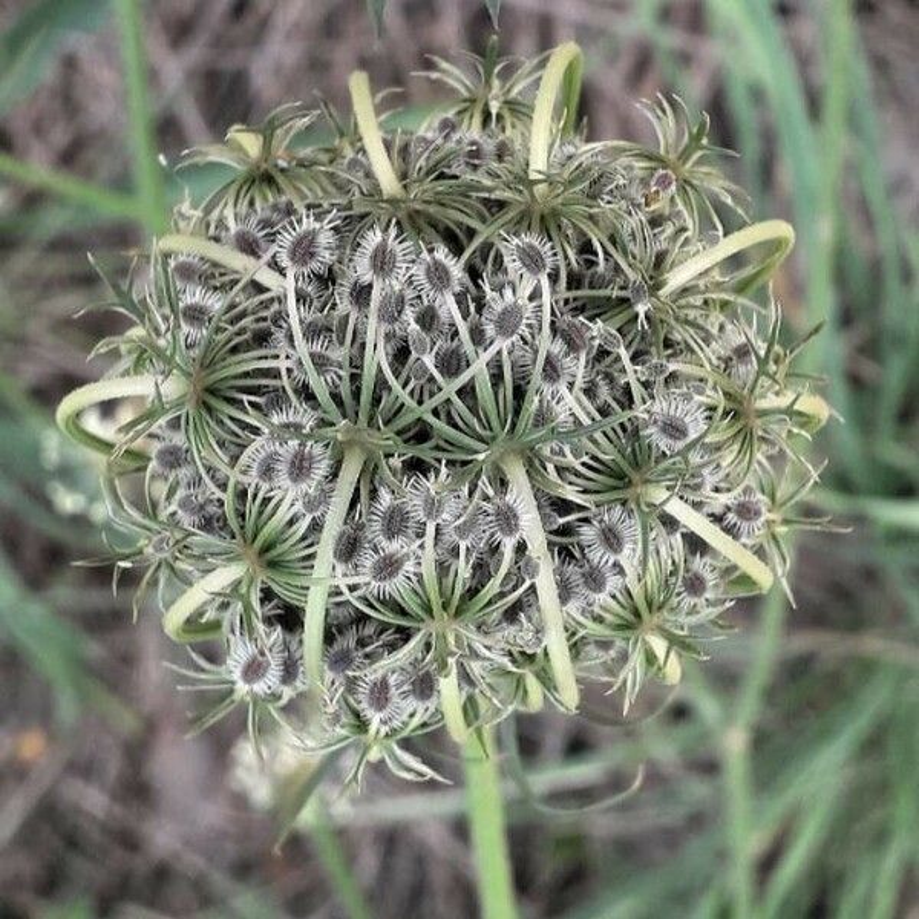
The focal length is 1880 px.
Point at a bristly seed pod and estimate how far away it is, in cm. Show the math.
Position in the image: (452, 414)
Edges: (121, 549), (789, 242)
Size in pixels = sqrt((789 - 121)^2 + (549 - 242)^2) = 735 px
Actual size ≈ 4.9 cm
Distance = focal length * actual size / size in pixels = 1880 * 4.9 / 735 = 12.5 cm
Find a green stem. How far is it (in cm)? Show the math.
Position in the image: (546, 585)
Edges: (515, 454), (573, 708)
Size in pixels = sqrt((573 - 515)^2 + (708 - 454)^2) = 261 px
Actual size ≈ 1.7 cm
Distance = focal length * actual size / size in pixels = 1880 * 1.7 / 261 = 12.2 cm
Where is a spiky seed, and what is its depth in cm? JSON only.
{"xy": [674, 421], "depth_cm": 12.2}
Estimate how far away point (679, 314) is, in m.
0.13
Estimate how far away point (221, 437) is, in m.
0.12
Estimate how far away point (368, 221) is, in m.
0.12
